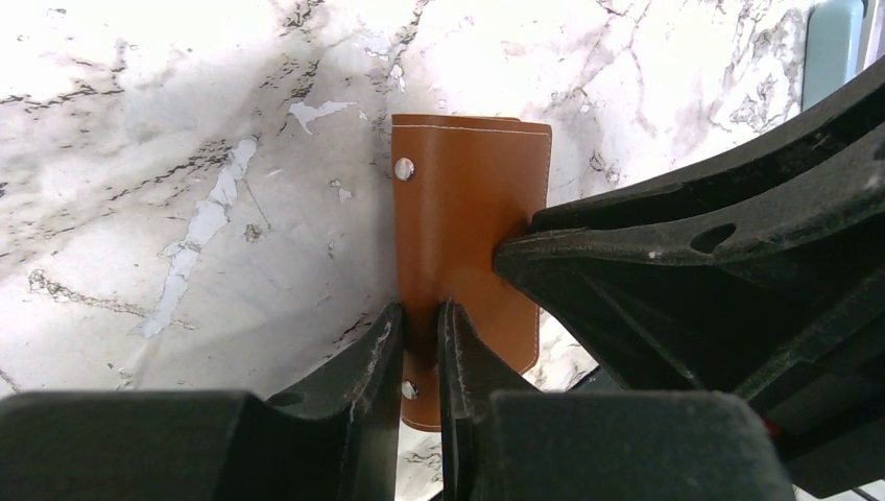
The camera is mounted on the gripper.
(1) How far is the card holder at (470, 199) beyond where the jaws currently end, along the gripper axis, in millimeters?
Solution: roughly 27 millimeters
